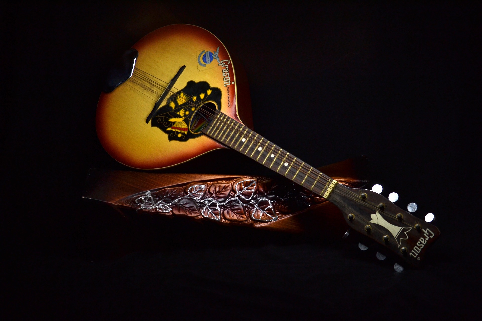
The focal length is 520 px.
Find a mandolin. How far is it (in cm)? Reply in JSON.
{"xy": [206, 118], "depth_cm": 81.4}
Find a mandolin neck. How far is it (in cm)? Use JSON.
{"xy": [268, 154], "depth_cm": 76.6}
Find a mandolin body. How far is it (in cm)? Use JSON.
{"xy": [175, 105], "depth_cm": 82.9}
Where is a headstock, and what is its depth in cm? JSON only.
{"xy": [385, 223], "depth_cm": 70.8}
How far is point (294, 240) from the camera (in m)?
0.838
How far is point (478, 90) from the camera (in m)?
0.870
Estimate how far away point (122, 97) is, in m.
0.852
